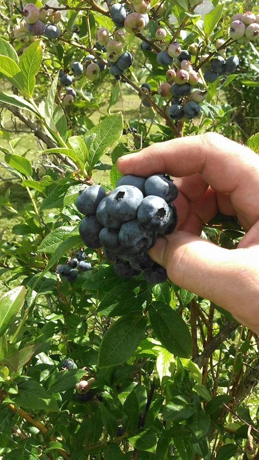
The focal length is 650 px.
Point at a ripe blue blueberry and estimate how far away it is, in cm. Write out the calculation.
Location: (124, 202)
Edge pixels: (112, 216), (136, 187)
Span in the image = sqrt((136 - 112)^2 + (216 - 187)^2) = 38 px
Real span: about 1.8 cm
Depth = focal length * real span / span in the image = 650 * 1.8 / 38 = 30.8 cm
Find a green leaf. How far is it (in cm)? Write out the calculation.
Location: (104, 137)
Edge pixels: (88, 171), (120, 112)
Span in the image = sqrt((120 - 88)^2 + (171 - 112)^2) = 67 px
Real span: about 3.7 cm
Depth = focal length * real span / span in the image = 650 * 3.7 / 67 = 35.9 cm
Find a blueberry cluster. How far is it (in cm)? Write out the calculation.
Location: (129, 222)
Edge pixels: (123, 276), (135, 176)
Span in the image = sqrt((135 - 123)^2 + (276 - 176)^2) = 101 px
Real span: about 4.8 cm
Depth = focal length * real span / span in the image = 650 * 4.8 / 101 = 30.9 cm
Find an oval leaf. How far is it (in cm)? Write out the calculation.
Location: (122, 339)
Edge pixels: (100, 367), (141, 311)
Span in the image = sqrt((141 - 100)^2 + (367 - 311)^2) = 69 px
Real span: about 3.5 cm
Depth = focal length * real span / span in the image = 650 * 3.5 / 69 = 33.0 cm
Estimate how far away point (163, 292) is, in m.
0.36
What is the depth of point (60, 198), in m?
0.37
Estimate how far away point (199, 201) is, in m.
0.38
